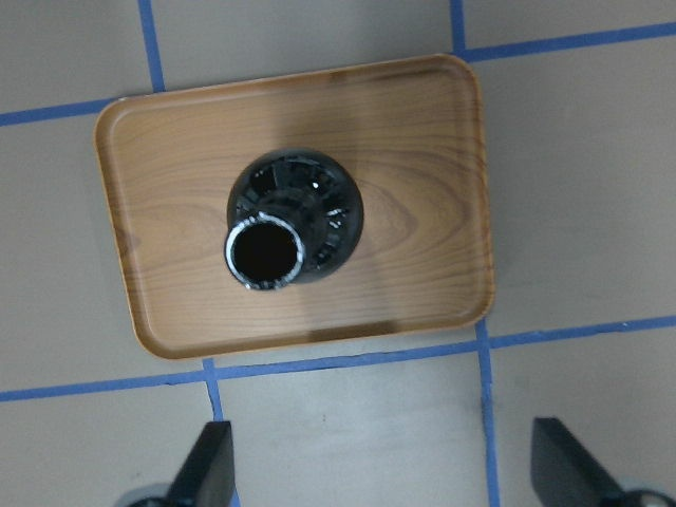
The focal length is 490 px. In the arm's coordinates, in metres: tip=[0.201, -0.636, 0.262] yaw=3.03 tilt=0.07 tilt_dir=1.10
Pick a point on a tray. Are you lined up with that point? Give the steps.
Tray: at (397, 121)
Where the gripper would land: (362, 271)
Gap right in the picture: about 0.028 m
Gap up in the picture: about 0.123 m
Picture right, in the arm's axes = (cos(yaw), sin(yaw)) = (cos(3.03), sin(3.03)) = (-0.994, 0.111)
Picture up, in the arm's axes = (-sin(yaw), cos(yaw)) = (-0.111, -0.994)
Move = gap right * picture right + gap up * picture up = 0.028 * (-0.994, 0.111) + 0.123 * (-0.111, -0.994) = (-0.041, -0.119) m
Target = tip + move = (0.201, -0.636) + (-0.041, -0.119) = (0.160, -0.755) m
Length of the move = sqrt((-0.041)^2 + (-0.119)^2) = 0.126 m
Lined up (within 0.02 m)? 0.126 >= 0.02, so no
